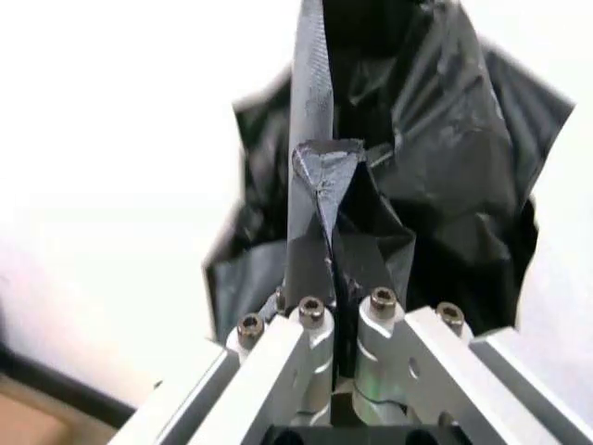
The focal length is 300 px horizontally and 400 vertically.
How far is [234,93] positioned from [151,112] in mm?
140

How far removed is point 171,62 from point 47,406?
61.0cm

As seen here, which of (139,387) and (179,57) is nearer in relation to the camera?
(179,57)

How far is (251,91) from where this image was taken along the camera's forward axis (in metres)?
0.373

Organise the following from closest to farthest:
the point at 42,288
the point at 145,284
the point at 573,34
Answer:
the point at 573,34
the point at 145,284
the point at 42,288

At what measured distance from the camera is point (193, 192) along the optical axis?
1.421ft

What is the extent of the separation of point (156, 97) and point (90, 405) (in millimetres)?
535

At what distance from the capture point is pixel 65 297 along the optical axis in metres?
0.589

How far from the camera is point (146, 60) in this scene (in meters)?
0.416

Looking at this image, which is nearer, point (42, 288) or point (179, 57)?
point (179, 57)

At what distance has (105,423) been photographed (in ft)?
2.019

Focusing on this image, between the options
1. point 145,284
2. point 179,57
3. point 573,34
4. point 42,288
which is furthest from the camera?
point 42,288

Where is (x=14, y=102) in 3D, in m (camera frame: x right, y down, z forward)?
(-0.494, -0.164, 0.525)

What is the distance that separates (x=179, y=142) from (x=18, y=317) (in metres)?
0.566

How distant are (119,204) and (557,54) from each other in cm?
57.3

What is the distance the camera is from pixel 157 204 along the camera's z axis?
1.512ft

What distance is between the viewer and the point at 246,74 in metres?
0.371

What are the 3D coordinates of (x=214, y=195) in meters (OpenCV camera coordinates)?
(-0.112, -0.033, 0.422)

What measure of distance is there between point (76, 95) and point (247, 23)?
31.4 centimetres

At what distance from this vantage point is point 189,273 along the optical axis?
0.467 m

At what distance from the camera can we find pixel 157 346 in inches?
20.73

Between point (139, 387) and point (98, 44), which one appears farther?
point (139, 387)

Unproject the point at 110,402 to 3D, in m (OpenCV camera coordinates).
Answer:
(-0.376, 0.271, 0.609)
